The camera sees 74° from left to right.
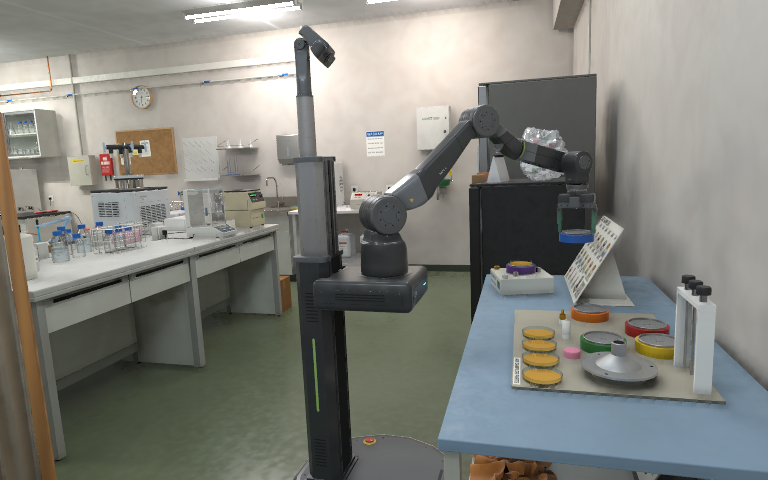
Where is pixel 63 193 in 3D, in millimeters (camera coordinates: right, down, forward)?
(-4516, -655, 7156)

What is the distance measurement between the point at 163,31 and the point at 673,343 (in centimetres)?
621.6

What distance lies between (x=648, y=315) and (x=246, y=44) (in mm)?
5770

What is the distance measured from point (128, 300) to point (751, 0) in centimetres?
282.7

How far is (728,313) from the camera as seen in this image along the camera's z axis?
51.88 inches

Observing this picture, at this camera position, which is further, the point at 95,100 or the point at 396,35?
the point at 95,100

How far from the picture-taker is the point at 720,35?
136.6cm

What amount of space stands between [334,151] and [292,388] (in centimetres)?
362.2

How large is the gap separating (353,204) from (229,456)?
337.0cm

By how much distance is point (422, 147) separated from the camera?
5.602 meters

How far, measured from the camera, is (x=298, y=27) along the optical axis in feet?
19.383

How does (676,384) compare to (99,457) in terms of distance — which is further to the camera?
(99,457)

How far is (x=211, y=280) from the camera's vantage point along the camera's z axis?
4.220 metres

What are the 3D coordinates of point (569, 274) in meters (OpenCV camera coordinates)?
(0.756, 0.141, 2.070)

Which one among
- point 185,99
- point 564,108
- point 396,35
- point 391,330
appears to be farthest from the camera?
point 185,99

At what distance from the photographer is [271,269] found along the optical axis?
434.5 cm

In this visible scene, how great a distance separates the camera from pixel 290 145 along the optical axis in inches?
237.09

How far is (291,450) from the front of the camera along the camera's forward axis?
2308mm

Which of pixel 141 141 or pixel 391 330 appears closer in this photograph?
pixel 391 330

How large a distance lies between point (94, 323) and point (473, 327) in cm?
252.9

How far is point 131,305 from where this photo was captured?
3.355 meters

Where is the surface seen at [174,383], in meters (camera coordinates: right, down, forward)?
(-1.277, 0.875, 3.096)

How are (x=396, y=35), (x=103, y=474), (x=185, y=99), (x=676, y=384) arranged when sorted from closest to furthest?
(x=676, y=384), (x=103, y=474), (x=396, y=35), (x=185, y=99)
